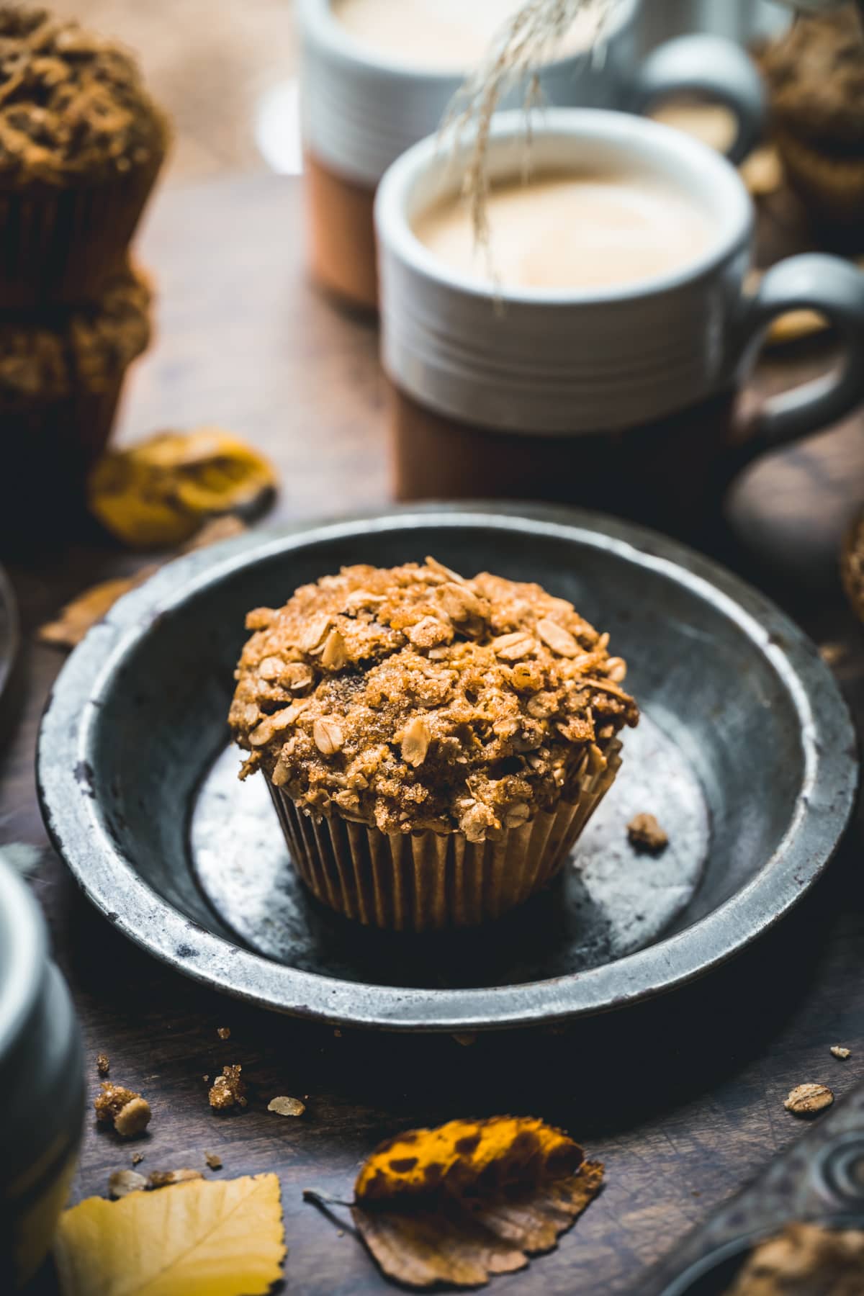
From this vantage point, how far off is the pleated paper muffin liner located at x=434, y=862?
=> Roughly 40.4 cm from the viewpoint.
